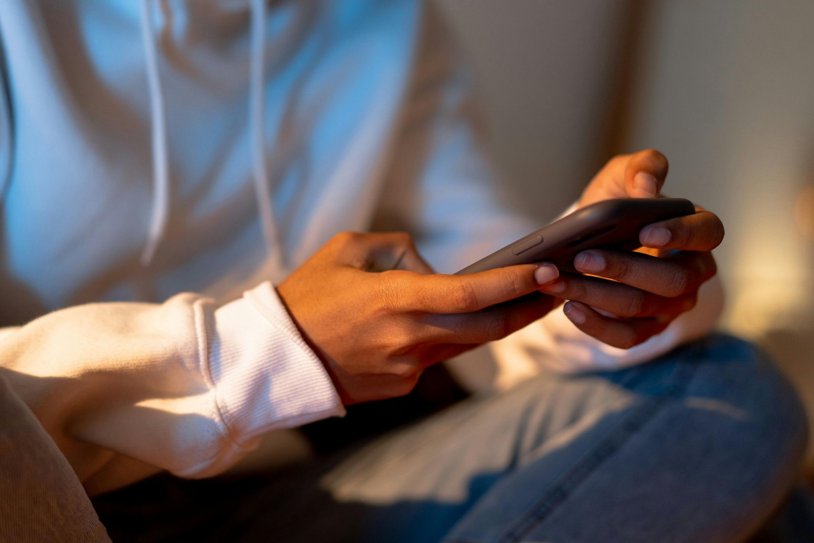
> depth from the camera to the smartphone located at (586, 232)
37.6 centimetres.
